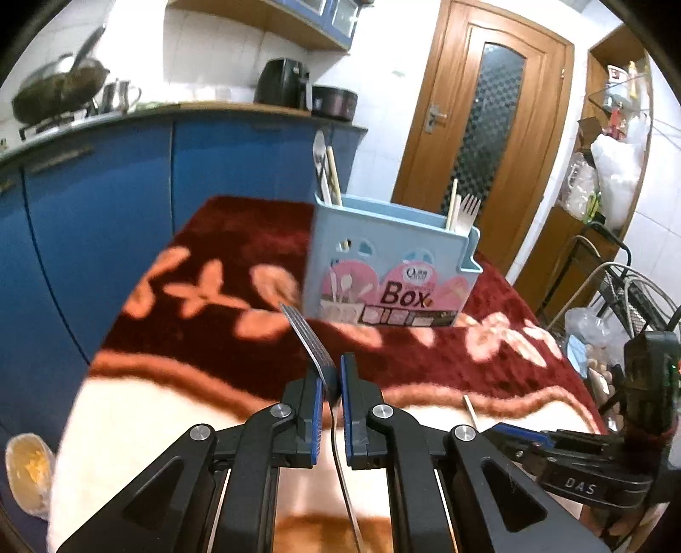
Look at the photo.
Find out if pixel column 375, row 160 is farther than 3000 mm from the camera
No.
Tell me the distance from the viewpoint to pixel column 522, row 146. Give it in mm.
1018 mm.
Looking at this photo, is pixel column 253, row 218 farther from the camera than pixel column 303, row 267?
Yes.
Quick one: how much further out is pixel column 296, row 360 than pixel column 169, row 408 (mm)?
62 mm.
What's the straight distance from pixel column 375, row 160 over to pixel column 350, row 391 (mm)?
1620 mm.
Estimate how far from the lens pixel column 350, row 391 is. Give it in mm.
90 mm.
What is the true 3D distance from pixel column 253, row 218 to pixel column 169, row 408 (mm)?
335 mm.
